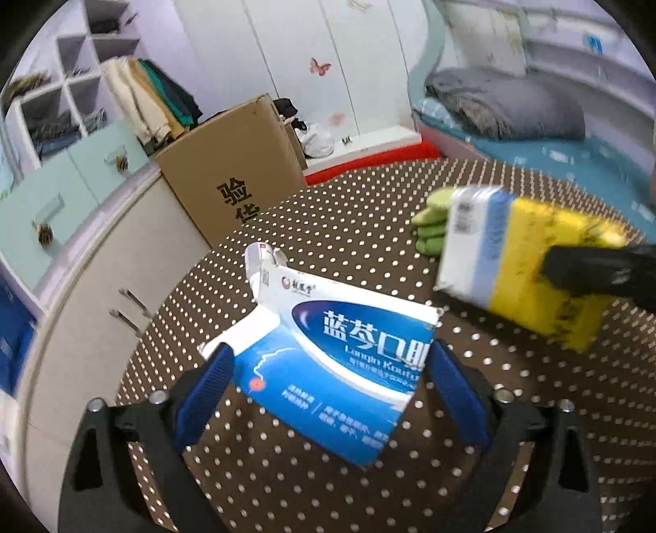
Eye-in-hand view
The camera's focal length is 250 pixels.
[request] Point to the flattened blue-and-white cardboard medicine box. Answer "n/a" if you can't see it.
[reply] <345, 361>
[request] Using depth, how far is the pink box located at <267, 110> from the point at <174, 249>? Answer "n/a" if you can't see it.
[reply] n/a
[request] What is the distance between the camera and the point at <495, 197>?
[reply] 9.4 centimeters
[request] I'm wondering how far the point at <158, 176> is from the point at <428, 193>.
[reply] 92.0 centimeters
